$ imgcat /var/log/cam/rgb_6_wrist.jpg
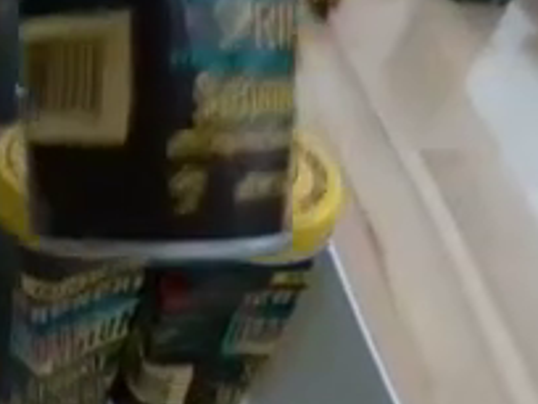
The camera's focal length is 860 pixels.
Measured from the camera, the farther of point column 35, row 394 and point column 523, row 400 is point column 523, row 400.
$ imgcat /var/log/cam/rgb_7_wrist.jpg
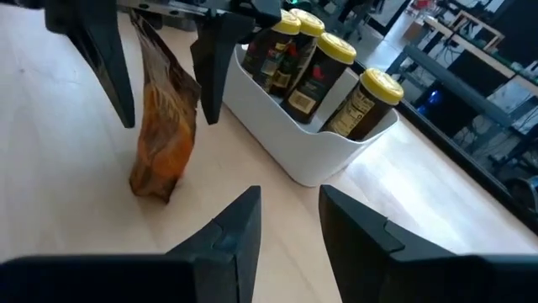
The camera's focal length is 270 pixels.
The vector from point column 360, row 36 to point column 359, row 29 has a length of 0.184 meters.
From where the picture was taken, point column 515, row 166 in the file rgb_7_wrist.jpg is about 2.760 meters away.
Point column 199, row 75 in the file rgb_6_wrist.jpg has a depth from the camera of 0.139 meters.
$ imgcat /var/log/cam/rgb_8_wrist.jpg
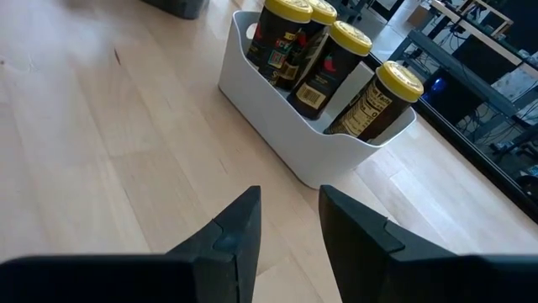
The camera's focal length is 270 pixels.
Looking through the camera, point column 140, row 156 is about 0.224 meters away.
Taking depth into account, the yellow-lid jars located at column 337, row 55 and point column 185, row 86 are 0.166 meters apart.
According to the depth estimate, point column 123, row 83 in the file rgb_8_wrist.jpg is 0.268 meters from the camera.
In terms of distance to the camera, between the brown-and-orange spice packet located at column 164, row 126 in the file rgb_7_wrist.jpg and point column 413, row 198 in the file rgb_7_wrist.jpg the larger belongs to point column 413, row 198 in the file rgb_7_wrist.jpg.
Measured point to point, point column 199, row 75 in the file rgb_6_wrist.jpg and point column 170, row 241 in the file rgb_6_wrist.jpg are 0.027 meters apart.
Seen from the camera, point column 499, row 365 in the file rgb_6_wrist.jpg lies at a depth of 0.388 meters.
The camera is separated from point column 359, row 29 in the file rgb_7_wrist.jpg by 3.946 meters.
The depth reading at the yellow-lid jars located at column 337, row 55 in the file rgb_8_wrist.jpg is 0.281 meters.
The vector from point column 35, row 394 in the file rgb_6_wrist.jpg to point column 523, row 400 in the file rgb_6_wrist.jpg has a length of 0.211 meters.
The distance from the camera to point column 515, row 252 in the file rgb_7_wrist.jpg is 0.377 meters.
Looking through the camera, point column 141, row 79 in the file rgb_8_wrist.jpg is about 0.281 meters away.
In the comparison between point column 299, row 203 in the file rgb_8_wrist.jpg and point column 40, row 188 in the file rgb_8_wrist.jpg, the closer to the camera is point column 40, row 188 in the file rgb_8_wrist.jpg.
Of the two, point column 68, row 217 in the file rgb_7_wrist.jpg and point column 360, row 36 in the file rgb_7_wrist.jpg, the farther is point column 360, row 36 in the file rgb_7_wrist.jpg.
